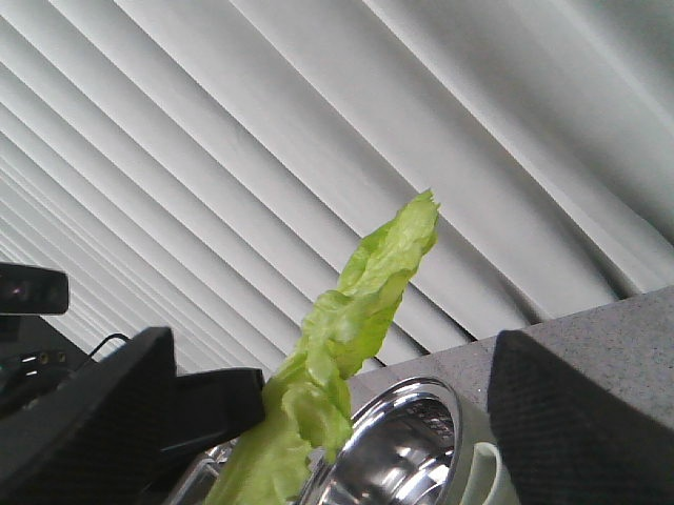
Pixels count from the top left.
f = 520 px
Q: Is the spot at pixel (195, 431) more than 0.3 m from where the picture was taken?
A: no
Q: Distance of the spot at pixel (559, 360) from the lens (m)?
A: Somewhere near 0.100 m.
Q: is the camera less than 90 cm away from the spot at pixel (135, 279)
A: no
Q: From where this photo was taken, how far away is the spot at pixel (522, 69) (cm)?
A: Somewhere near 50.6 cm.
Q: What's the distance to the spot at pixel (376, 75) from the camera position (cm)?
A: Approximately 58.8 cm.
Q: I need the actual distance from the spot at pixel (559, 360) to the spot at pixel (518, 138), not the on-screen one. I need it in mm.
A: The distance is about 471 mm.
